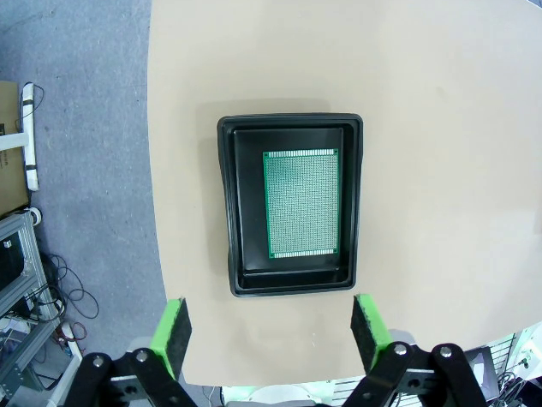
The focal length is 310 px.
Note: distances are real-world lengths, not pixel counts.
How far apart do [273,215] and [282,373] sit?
24.1 cm

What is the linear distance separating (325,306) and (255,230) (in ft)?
0.446

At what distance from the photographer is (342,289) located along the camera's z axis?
1.084 feet

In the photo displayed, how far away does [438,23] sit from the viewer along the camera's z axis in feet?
0.935

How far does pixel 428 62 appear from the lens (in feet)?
0.977

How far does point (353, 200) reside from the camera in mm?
302

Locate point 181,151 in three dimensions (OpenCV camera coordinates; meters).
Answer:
(-0.093, -0.054, 0.309)

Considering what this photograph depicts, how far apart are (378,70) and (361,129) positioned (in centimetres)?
7.9

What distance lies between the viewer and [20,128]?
41.05 inches

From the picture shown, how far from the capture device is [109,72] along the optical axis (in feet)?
3.413

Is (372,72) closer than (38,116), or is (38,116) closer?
(372,72)

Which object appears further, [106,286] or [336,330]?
[106,286]

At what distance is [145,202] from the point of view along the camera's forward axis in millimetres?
1198

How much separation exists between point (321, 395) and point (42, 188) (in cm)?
137.5

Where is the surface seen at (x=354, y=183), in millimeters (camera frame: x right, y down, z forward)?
(83, -20, 298)

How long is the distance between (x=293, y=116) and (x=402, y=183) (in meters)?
0.155

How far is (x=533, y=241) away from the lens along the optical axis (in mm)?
378

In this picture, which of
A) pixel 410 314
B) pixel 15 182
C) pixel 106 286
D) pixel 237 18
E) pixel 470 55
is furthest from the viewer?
pixel 106 286

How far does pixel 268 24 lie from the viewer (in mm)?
280

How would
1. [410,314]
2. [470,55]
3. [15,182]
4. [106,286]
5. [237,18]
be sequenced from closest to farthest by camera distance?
[237,18]
[470,55]
[410,314]
[15,182]
[106,286]

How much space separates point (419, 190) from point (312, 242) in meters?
0.143

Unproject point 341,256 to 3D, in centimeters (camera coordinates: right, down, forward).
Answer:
(8.0, 6.0, 34.4)

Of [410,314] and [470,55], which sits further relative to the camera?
[410,314]
